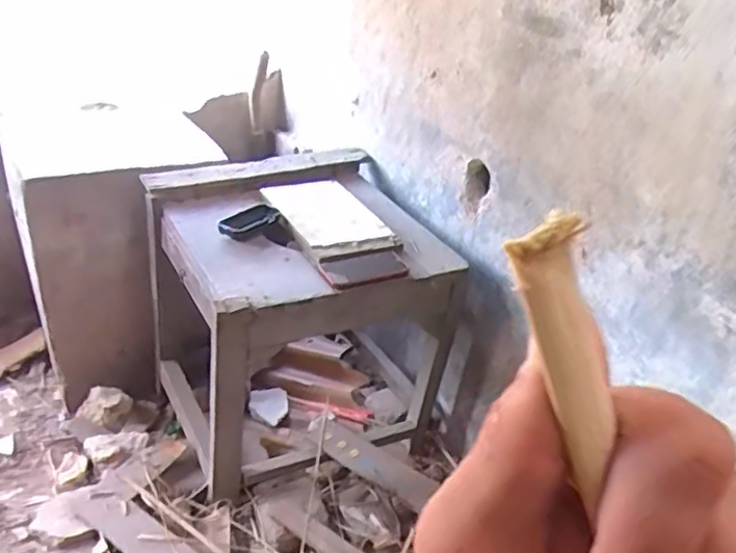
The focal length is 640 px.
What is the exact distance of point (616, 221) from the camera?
0.867 m

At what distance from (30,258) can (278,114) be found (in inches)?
26.25

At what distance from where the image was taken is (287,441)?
4.090 ft

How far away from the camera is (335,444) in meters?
1.161

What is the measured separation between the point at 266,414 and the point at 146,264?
38.8 centimetres

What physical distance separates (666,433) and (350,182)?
117.9 centimetres

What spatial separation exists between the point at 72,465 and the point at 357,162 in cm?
76.9

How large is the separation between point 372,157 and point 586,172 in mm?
517

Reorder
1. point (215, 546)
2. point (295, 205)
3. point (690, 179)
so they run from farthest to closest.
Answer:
point (295, 205), point (215, 546), point (690, 179)

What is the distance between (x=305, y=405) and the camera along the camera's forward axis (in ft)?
4.400

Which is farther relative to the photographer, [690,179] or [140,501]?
[140,501]

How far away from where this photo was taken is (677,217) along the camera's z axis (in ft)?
2.574

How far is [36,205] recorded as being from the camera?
1.147 meters

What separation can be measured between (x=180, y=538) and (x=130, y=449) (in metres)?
0.210

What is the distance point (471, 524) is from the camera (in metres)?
0.139

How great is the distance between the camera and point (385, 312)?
100.6 centimetres

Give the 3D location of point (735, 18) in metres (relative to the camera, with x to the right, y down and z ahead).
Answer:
(0.387, -0.272, 0.674)

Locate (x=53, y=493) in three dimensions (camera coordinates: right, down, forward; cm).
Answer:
(-54.1, 37.3, 110.1)

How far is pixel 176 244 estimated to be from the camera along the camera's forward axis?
1086mm

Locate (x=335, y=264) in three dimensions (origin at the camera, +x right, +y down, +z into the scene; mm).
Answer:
(-51, -18, 990)

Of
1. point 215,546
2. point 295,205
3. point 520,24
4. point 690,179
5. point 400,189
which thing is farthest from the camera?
point 400,189

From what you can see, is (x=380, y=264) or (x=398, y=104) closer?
(x=380, y=264)

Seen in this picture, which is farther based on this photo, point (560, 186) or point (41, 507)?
point (41, 507)
